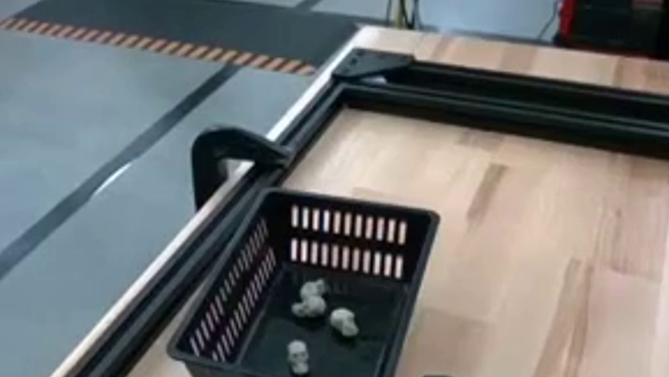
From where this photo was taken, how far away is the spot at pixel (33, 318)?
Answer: Approximately 1635 millimetres.
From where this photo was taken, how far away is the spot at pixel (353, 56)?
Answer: Approximately 727 millimetres.
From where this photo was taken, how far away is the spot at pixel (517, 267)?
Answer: Approximately 495 millimetres.
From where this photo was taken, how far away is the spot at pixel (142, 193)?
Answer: Approximately 2063 millimetres.
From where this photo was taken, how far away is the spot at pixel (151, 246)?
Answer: Approximately 1858 millimetres.
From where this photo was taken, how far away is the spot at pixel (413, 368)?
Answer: Approximately 421 millimetres.
